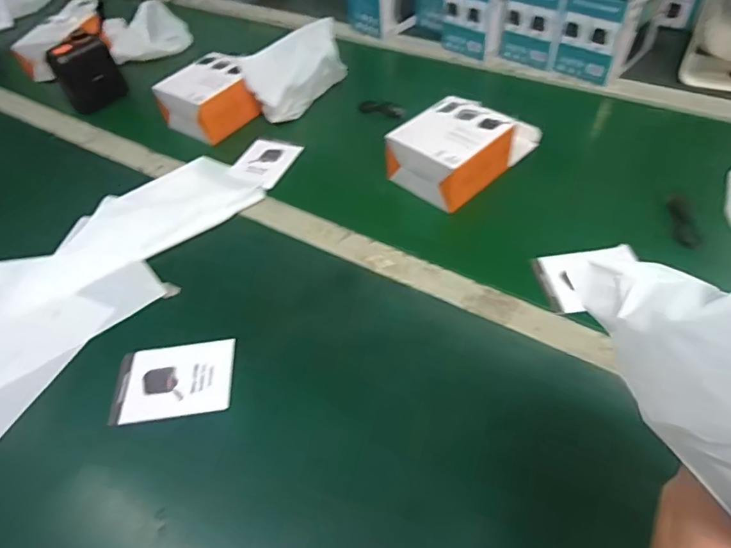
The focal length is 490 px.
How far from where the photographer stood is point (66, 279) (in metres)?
0.517

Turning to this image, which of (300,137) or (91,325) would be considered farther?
(300,137)

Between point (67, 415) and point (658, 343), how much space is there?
1.482 ft

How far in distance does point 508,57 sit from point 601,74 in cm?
14.3

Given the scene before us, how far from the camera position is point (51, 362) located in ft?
1.491

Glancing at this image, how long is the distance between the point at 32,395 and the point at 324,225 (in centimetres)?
32.0

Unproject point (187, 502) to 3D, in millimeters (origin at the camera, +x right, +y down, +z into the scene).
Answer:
(-132, 170, 367)

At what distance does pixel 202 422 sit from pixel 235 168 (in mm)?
354

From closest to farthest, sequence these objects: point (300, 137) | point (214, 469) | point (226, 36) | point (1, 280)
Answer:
point (214, 469) < point (1, 280) < point (300, 137) < point (226, 36)

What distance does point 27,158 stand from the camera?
1.181m

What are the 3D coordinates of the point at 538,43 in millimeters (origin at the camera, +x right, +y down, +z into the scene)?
(257, -343, 734)

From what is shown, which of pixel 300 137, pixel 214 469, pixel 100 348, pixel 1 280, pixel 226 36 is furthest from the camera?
pixel 226 36

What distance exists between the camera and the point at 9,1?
3.600ft

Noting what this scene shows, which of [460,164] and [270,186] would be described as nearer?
[460,164]

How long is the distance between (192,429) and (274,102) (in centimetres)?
45.7

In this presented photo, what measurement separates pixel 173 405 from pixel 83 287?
19.0cm

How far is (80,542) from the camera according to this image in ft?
1.142

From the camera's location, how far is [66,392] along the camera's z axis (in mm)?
435

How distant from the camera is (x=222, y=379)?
1.425 ft

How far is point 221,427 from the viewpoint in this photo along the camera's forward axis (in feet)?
1.326

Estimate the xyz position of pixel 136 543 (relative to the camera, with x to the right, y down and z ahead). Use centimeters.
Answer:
(-16.0, 18.9, 34.6)

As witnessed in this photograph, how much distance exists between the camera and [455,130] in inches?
21.71

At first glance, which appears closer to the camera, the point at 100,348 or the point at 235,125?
the point at 100,348
